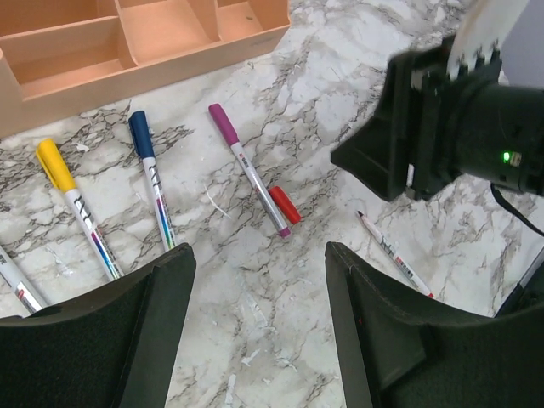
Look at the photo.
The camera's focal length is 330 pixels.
Prompt: In OpenGL-style texture coordinates with v = 0 at the bottom of the image, which has the smaller v, the purple plastic cap at pixel (218, 114) or the red cap at pixel (278, 195)?
Response: the red cap

Prompt: If objects in the photo were listed from top to bottom, which of the purple plastic cap at pixel (218, 114) or the red cap at pixel (278, 195) would come earlier?
Response: the purple plastic cap

